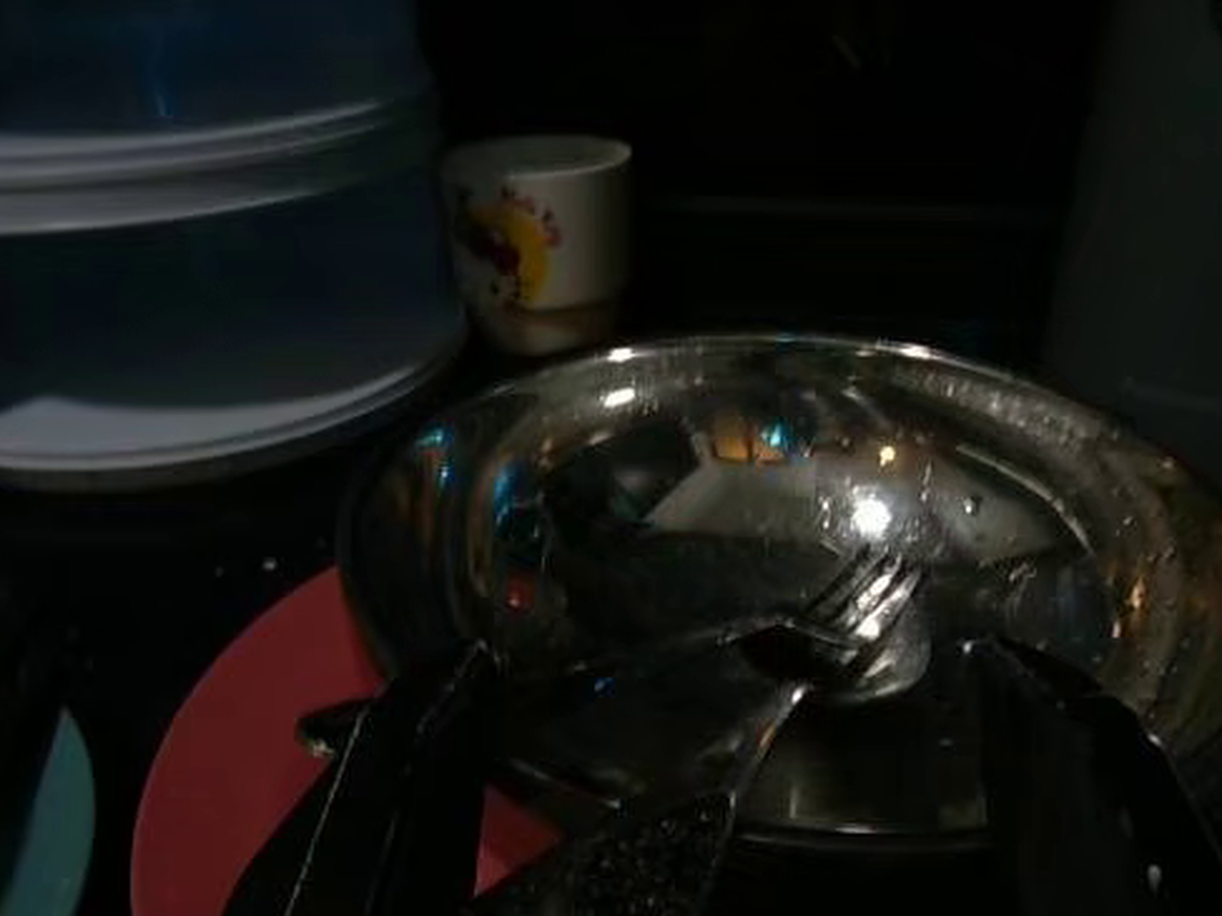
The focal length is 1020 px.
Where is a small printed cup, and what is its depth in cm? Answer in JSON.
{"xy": [538, 234], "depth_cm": 43.0}
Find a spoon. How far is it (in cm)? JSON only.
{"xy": [656, 821], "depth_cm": 10.6}
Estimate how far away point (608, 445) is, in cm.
22.8
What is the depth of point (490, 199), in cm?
42.5
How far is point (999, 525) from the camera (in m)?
0.216
